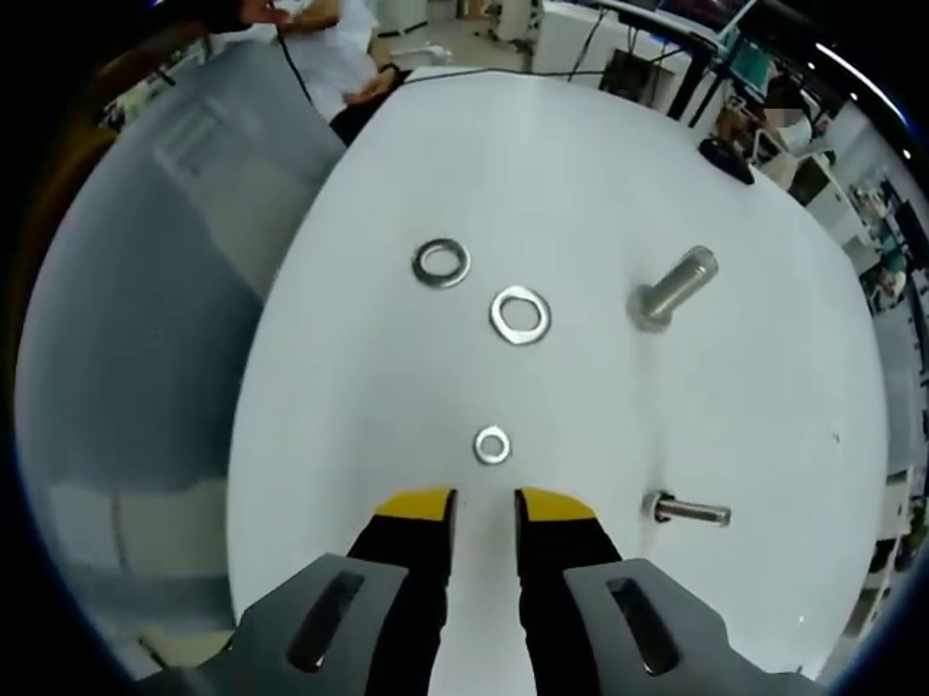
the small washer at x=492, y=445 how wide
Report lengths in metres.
0.019 m
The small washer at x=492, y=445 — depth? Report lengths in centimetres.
15.0 cm
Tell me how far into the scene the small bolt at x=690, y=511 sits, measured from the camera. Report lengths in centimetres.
10.6 cm
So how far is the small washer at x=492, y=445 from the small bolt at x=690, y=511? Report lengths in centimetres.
10.7 cm
